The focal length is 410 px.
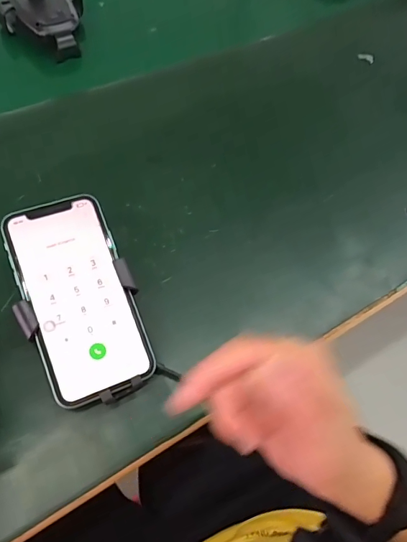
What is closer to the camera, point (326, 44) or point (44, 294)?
point (44, 294)

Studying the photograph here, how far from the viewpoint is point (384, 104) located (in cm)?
48.5

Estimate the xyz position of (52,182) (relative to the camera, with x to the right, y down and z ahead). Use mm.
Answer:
(-142, -82, 377)

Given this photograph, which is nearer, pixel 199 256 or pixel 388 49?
pixel 199 256

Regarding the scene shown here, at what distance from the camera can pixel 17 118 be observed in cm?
39.9

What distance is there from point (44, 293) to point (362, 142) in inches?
14.74

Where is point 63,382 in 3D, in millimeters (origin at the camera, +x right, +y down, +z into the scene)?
(-99, 79, 286)

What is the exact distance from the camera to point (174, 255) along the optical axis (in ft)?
1.226

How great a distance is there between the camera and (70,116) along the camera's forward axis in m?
0.411

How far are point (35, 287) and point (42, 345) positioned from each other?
0.139 ft

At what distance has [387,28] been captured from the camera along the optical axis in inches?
21.56

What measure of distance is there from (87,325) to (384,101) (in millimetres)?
419

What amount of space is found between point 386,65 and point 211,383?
0.482 m

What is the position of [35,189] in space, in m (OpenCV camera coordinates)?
(-0.154, -0.075, 0.370)

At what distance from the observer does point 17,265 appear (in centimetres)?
29.5

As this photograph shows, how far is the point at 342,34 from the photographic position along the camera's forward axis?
0.550m

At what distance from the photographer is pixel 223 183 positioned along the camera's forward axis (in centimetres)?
41.6

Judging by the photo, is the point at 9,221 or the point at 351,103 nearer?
the point at 9,221

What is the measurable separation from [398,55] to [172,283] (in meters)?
0.403

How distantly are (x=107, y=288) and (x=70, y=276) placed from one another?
2.9 centimetres

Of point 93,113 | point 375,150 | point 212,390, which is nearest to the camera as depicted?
point 212,390

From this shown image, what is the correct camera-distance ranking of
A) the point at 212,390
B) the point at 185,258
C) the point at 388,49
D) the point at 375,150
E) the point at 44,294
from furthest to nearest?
the point at 388,49 > the point at 375,150 > the point at 185,258 > the point at 44,294 > the point at 212,390

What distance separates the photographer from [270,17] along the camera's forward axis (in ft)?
2.910
